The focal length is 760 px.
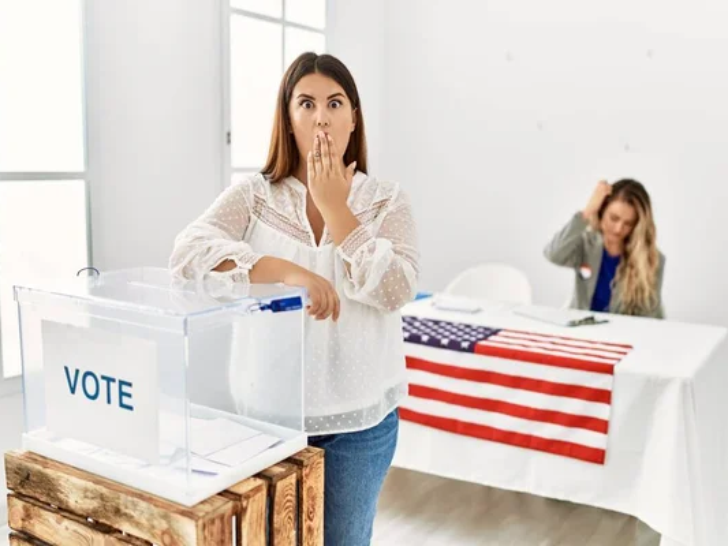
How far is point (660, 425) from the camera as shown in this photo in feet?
7.40

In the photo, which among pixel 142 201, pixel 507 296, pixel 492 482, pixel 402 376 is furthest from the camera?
pixel 507 296

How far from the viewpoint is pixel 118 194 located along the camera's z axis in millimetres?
3000

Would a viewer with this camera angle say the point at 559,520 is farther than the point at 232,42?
No

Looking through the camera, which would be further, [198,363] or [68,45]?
[68,45]

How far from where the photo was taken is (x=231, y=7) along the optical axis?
11.3ft

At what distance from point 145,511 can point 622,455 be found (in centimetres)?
180

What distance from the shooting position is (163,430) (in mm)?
940

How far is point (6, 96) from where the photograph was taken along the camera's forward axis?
2.67 metres

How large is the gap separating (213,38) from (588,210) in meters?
1.83

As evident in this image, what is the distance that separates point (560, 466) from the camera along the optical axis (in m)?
2.46

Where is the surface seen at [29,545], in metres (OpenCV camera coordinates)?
(-0.45, 0.37, 1.03)

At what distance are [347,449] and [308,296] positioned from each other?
1.02ft

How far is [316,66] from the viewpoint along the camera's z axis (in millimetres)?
1335

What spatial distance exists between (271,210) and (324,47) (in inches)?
118

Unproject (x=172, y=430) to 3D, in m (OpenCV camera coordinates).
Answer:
(-0.23, 0.19, 0.93)

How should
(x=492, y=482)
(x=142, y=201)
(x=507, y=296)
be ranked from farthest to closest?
(x=507, y=296), (x=142, y=201), (x=492, y=482)

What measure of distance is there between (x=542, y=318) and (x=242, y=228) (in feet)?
6.20

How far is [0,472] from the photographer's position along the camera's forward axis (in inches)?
108

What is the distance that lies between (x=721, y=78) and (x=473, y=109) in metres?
1.30

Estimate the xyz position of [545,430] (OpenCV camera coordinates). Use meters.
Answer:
(0.60, 0.52, 2.48)

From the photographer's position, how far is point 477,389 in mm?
2601

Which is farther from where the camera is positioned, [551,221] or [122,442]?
[551,221]
